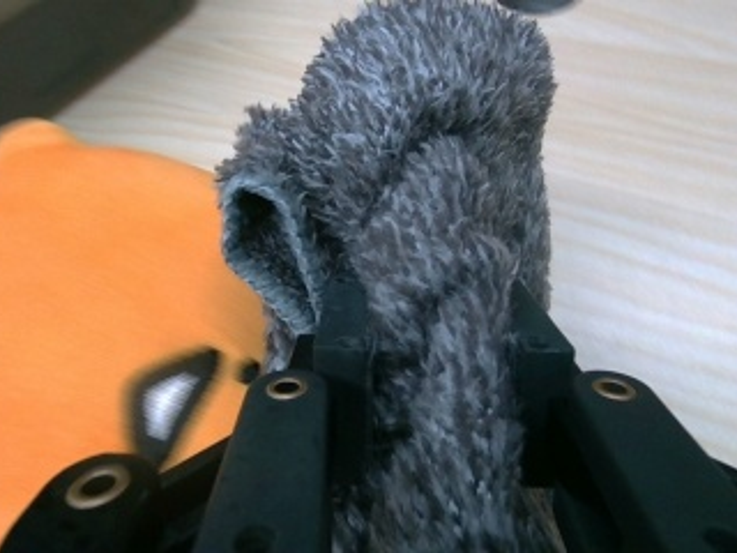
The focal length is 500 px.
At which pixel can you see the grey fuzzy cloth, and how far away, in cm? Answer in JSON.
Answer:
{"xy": [434, 220], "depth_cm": 8.0}

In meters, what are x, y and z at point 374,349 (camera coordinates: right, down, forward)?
(0.001, 0.011, 0.075)

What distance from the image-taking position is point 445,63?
0.290 ft

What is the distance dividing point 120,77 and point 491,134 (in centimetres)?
29.2

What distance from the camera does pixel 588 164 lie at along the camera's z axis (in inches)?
8.60

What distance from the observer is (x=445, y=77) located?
8.7 cm

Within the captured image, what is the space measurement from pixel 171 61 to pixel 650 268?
0.939 feet

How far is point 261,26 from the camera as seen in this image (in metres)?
0.31

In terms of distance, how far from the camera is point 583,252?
20.0 centimetres

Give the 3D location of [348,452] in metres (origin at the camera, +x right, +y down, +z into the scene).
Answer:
(-0.003, 0.026, 0.073)

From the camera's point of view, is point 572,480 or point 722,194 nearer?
point 572,480

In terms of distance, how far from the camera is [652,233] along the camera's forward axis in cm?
19.8

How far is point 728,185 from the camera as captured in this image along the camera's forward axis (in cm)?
20.2

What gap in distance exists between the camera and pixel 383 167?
0.278 ft

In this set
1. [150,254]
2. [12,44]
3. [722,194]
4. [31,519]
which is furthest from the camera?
[12,44]

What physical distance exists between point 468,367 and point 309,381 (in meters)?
0.02

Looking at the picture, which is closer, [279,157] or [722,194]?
[279,157]

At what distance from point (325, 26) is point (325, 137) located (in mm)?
238
